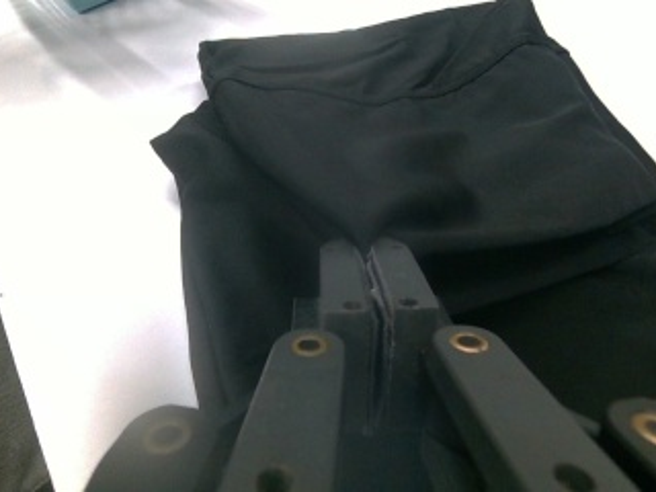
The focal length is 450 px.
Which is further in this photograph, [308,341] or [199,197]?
[199,197]

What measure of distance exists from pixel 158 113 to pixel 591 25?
25.3 cm

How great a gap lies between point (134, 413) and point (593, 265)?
173 mm

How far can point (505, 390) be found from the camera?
6.2cm

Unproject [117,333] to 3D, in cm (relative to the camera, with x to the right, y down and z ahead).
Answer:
(-8.3, 3.4, 17.3)

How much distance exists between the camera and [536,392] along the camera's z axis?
2.41 inches

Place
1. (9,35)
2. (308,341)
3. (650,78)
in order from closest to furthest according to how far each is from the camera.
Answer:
1. (308,341)
2. (650,78)
3. (9,35)

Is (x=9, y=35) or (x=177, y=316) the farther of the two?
(x=9, y=35)

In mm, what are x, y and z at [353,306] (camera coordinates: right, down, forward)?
(5, 12, 85)

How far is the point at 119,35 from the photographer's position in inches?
12.35

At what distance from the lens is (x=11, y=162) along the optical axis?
0.796ft

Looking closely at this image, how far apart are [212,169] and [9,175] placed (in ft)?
0.423

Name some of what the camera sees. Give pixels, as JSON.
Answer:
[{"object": "dark fabric", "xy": [441, 154]}]

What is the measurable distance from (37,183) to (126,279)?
0.092 m

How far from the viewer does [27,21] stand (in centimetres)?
34.3

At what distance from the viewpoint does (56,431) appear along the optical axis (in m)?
0.152

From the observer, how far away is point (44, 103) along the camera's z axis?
0.274 meters

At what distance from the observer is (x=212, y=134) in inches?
8.19
